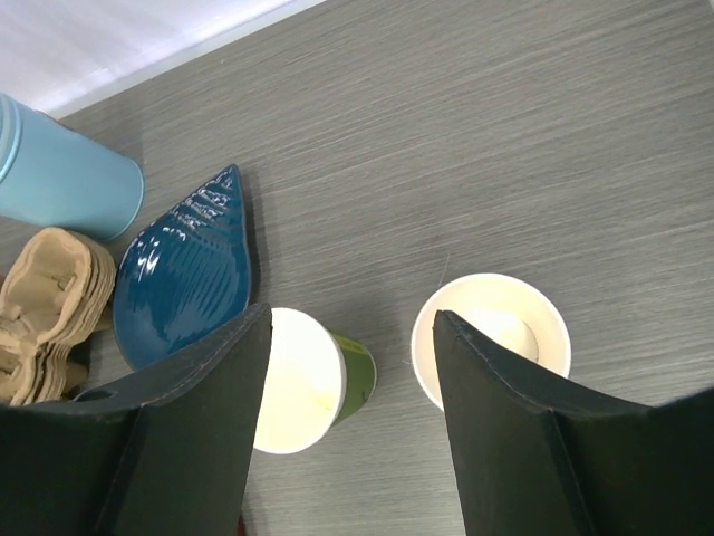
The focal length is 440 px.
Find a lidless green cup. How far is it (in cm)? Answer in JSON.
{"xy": [320, 379], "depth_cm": 26.3}
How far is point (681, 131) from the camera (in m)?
0.319
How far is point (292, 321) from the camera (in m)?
0.276
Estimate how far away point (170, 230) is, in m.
0.435
